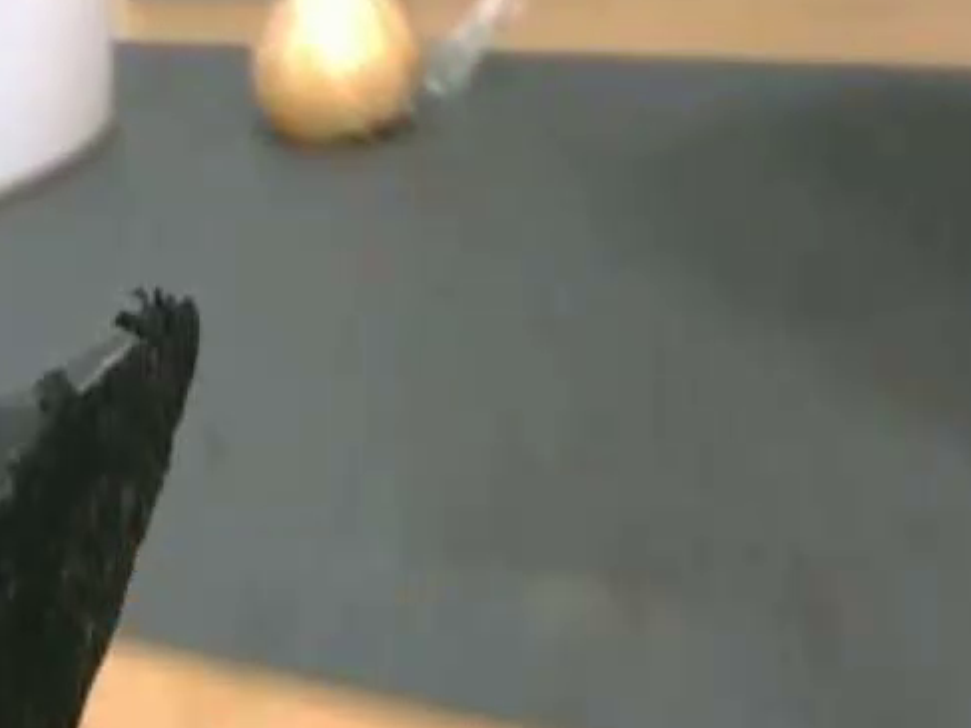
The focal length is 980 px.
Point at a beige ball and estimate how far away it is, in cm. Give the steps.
Pixel: (339, 54)
Opposite edges: (265, 26), (416, 95)
Size in the image = sqrt((416 - 265)^2 + (95 - 26)^2) = 166 px
Actual size: about 7.2 cm
Depth = focal length * actual size / size in the image = 980 * 7.2 / 166 = 42.5 cm
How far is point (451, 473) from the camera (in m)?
0.27
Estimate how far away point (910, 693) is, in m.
0.20
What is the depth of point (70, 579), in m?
0.09
